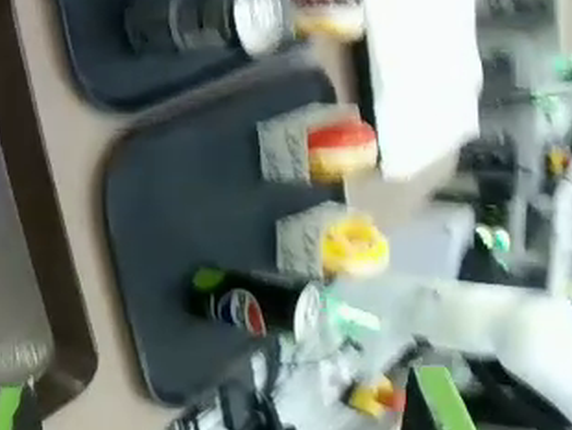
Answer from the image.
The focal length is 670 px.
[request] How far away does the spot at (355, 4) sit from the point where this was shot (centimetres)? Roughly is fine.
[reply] Depth: 58 cm.
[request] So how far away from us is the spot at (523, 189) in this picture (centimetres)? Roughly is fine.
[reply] Depth: 258 cm.
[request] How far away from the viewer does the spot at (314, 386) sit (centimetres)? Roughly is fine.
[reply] The camera is 113 cm from the spot at (314, 386).
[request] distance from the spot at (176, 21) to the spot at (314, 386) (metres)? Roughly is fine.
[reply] roughly 0.82 m
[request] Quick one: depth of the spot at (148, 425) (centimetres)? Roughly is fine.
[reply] 56 cm, roughly.
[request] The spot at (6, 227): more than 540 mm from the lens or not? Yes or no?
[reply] no
